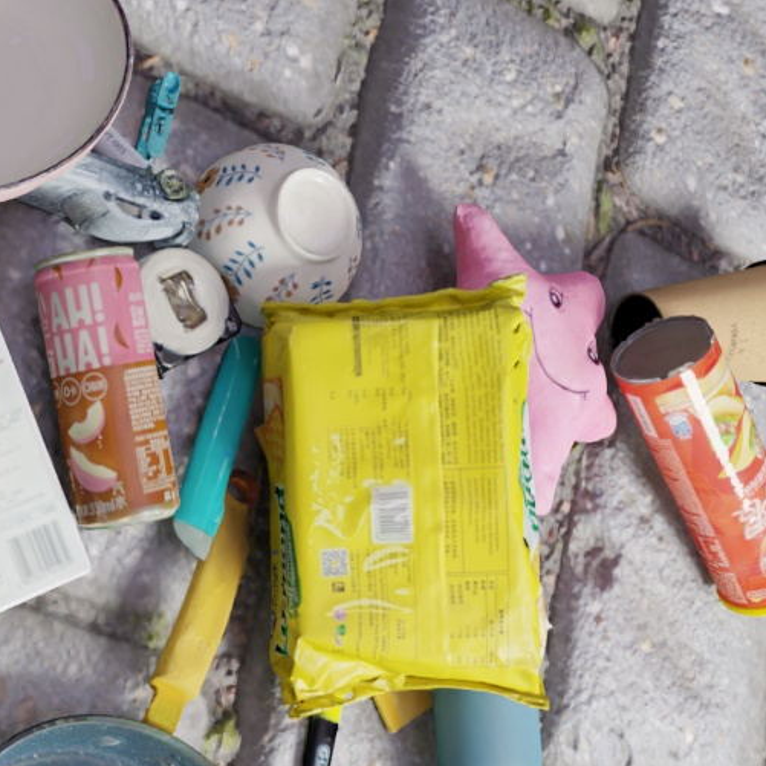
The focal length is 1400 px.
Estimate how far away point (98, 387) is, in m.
0.731
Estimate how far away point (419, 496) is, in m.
0.761
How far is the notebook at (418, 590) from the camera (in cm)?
88.0
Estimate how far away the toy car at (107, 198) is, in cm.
78.2
